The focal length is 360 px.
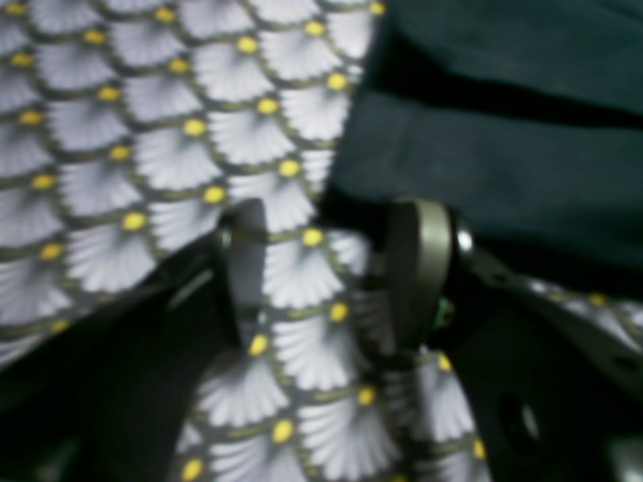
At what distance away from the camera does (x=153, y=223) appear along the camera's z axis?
5.02 inches

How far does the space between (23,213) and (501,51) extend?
0.19 meters

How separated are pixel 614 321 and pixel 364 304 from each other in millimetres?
83

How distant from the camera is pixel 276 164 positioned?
0.13 metres

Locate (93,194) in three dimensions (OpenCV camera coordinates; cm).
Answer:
(-8.0, -1.6, 13.0)

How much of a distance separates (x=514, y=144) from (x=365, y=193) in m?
0.06

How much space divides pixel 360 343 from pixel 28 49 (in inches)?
6.79

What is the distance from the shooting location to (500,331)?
0.07 meters

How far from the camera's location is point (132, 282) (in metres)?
0.12

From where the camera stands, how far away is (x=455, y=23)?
14.6 centimetres

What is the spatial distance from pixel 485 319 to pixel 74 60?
173mm

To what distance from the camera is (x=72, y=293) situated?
121mm

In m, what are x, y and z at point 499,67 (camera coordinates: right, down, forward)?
(0.068, -0.066, 0.137)

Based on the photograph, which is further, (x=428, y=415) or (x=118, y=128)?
(x=118, y=128)

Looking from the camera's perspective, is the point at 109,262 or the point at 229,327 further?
the point at 109,262

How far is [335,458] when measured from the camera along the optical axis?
10.8cm

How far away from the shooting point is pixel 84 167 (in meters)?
0.13

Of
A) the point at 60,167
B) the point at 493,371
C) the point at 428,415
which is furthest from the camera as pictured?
the point at 60,167

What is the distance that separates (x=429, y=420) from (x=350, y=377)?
2.7cm

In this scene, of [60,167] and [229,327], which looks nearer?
[229,327]

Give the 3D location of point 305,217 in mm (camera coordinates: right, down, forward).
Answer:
(-6, -8, 127)

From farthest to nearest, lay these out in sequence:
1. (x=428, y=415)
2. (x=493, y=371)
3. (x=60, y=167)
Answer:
1. (x=60, y=167)
2. (x=428, y=415)
3. (x=493, y=371)

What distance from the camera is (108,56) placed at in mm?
146
